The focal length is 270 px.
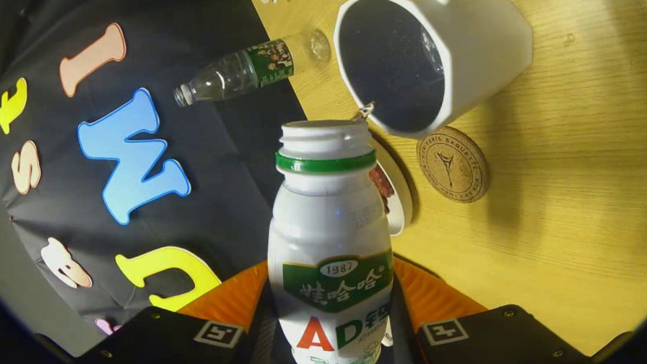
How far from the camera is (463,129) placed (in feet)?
0.70

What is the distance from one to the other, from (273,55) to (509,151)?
0.988 feet

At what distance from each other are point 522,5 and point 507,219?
0.717ft

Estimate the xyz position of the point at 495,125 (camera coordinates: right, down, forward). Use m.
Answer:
(0.138, -0.049, 0.177)

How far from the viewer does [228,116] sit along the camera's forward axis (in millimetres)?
629

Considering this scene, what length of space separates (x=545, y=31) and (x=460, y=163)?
6.39 inches

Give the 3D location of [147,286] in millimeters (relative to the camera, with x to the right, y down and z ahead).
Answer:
(-537, 386, 623)

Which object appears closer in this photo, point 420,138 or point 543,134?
point 420,138

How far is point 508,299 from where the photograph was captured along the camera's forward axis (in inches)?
10.48

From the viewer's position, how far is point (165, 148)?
0.60m

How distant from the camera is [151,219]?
61.5cm

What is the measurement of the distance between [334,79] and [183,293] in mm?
762

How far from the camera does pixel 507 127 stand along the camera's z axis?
6.61 inches

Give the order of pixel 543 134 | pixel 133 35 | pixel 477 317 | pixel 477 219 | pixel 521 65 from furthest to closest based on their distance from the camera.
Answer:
pixel 133 35 > pixel 477 219 > pixel 543 134 > pixel 521 65 > pixel 477 317

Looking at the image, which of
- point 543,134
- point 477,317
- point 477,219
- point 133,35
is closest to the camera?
point 477,317

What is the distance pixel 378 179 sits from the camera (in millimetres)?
381

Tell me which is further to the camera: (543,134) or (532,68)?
(543,134)

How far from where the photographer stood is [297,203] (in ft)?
0.32

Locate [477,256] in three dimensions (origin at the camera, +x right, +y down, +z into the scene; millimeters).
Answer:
(195, 118, 292)

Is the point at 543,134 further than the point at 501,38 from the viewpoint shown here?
Yes

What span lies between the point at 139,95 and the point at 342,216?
0.75 m

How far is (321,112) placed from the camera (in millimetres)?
501

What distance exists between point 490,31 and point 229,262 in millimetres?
748
